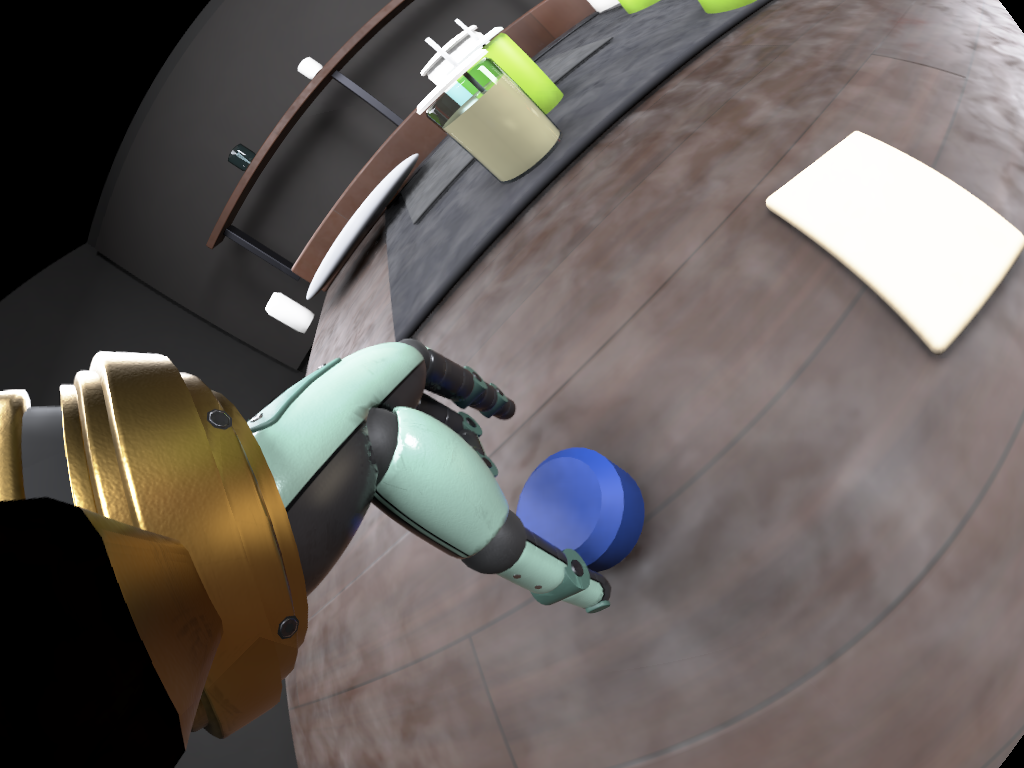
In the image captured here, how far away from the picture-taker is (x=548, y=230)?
0.293 m

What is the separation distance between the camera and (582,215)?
269mm

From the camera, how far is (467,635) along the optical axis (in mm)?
168

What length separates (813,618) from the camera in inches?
3.00

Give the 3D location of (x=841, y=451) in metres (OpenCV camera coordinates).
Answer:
(0.116, 0.024, 0.094)

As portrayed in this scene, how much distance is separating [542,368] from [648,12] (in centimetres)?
77.2

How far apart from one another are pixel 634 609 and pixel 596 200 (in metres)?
0.274

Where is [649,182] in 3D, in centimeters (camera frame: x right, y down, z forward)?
(9.9, -14.5, 23.1)

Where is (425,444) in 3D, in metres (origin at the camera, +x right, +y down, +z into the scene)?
(-0.018, 0.013, 0.076)

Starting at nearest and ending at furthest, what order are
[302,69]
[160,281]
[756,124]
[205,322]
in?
[756,124]
[302,69]
[160,281]
[205,322]

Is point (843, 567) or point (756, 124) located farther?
point (756, 124)

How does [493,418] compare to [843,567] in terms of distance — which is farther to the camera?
[493,418]

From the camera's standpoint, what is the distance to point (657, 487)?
142 millimetres

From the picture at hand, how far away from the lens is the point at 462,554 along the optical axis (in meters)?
0.082

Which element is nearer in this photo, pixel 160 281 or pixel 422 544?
pixel 422 544

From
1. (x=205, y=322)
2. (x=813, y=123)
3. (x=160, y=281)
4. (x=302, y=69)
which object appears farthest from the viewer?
(x=205, y=322)

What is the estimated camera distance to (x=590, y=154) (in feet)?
1.015

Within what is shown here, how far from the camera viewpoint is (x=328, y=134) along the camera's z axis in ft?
5.300

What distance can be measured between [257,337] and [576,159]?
259.4cm

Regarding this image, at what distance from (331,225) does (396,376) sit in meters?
1.172

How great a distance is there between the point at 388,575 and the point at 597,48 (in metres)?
0.782

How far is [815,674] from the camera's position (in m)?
0.065

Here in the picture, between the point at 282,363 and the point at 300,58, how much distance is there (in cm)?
207.2
